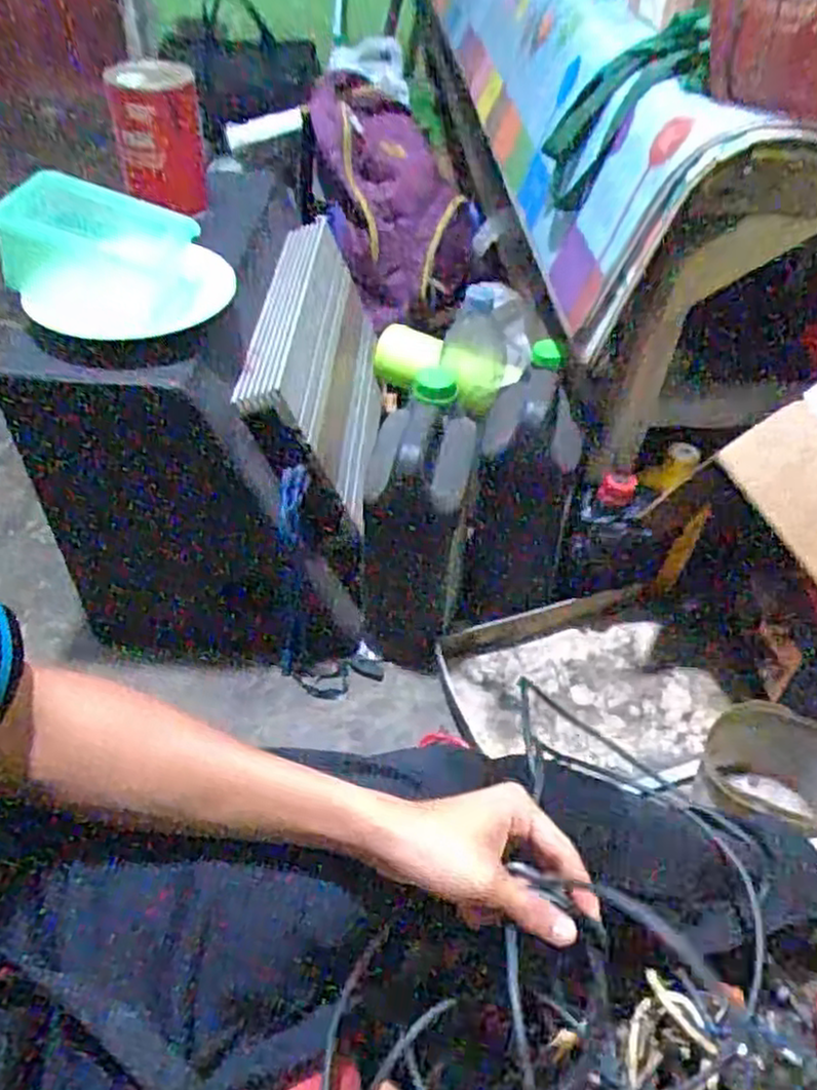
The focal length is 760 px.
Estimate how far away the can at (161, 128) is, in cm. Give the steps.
Edge pixels: (149, 59), (172, 210)
Physical size ≈ 19.7 cm
Apparent size = √((172 - 149)² + (210 - 59)²) = 153 px
Distance = focal length × physical size / apparent size = 760 × 19.7 / 153 = 97.9 cm
